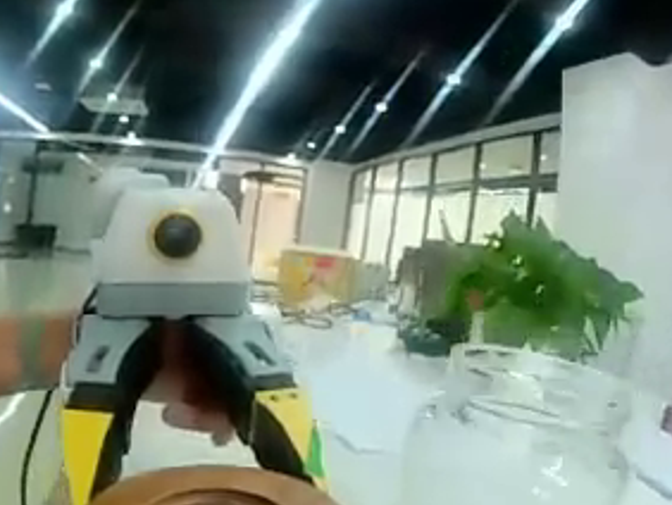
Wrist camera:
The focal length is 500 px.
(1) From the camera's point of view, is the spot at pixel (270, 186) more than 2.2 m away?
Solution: Yes.
